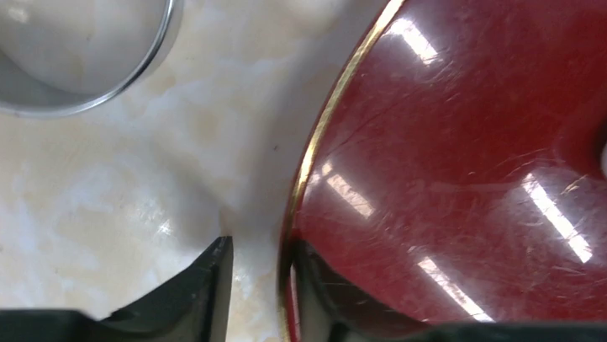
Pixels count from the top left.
- depth to the red plate at (449, 208): 14 cm
- lateral correction for the red plate at (449, 208): right by 7 cm
